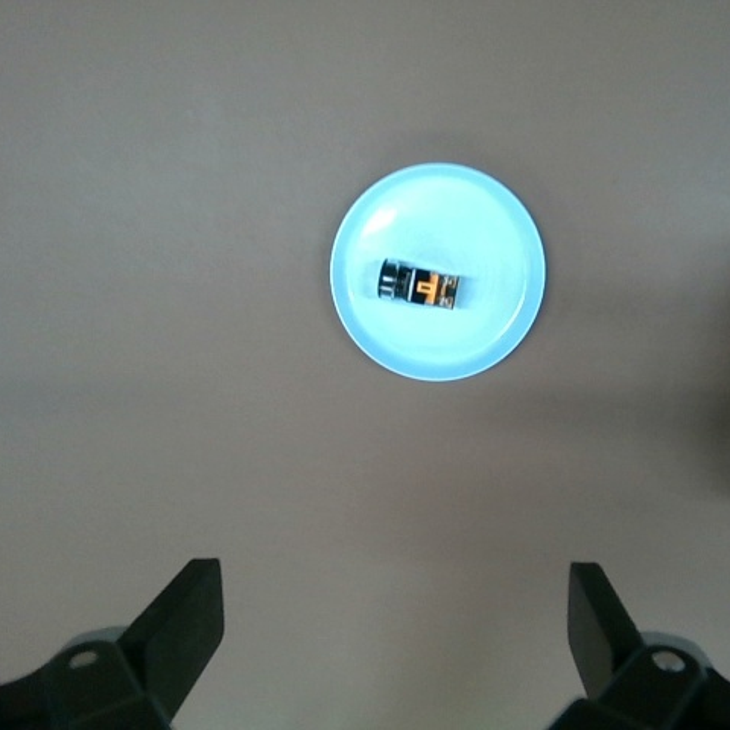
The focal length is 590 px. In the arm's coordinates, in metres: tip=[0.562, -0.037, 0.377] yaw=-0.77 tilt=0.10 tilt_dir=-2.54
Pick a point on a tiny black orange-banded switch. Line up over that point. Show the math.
Tiny black orange-banded switch: at (405, 282)
Where the gripper would land: (429, 362)
Error right in the picture ≈ -0.018 m
Error up in the picture ≈ 0.073 m
Picture right, in the arm's axes = (cos(yaw), sin(yaw)) = (cos(-0.77), sin(-0.77)) = (0.718, -0.696)
Picture up, in the arm's axes = (-sin(yaw), cos(yaw)) = (0.696, 0.718)
Move = error right × picture right + error up × picture up = -0.018 × (0.718, -0.696) + 0.073 × (0.696, 0.718) = (0.038, 0.065) m
Goal = tip + move = (0.562, -0.037) + (0.038, 0.065) = (0.600, 0.028) m
Distance to move = √(0.038² + 0.065²) = 0.075 m
Lined up already (within 0.02 m)? 0.075 ≥ 0.02, so no
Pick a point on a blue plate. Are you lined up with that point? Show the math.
Blue plate: at (446, 219)
Where the gripper would land: (429, 362)
Error right in the picture ≈ 0.017 m
Error up in the picture ≈ 0.126 m
Picture right, in the arm's axes = (cos(yaw), sin(yaw)) = (cos(-0.77), sin(-0.77)) = (0.718, -0.696)
Picture up, in the arm's axes = (-sin(yaw), cos(yaw)) = (0.696, 0.718)
Move = error right × picture right + error up × picture up = 0.017 × (0.718, -0.696) + 0.126 × (0.696, 0.718) = (0.100, 0.079) m
Goal = tip + move = (0.562, -0.037) + (0.100, 0.079) = (0.662, 0.042) m
Distance to move = √(0.100² + 0.079²) = 0.127 m
Lined up (within 0.02 m)? 0.127 ≥ 0.02, so no
